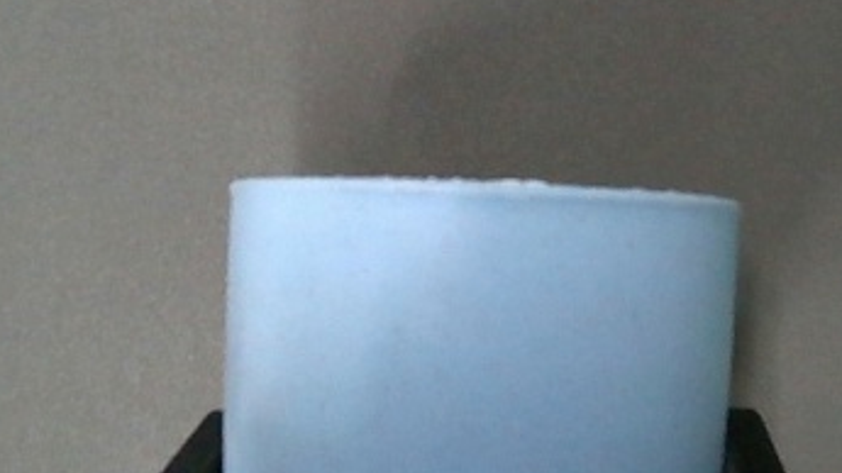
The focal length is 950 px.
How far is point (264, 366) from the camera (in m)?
0.112
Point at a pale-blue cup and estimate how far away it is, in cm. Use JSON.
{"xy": [479, 371], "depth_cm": 10.2}
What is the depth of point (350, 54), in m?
0.190
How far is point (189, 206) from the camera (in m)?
0.191
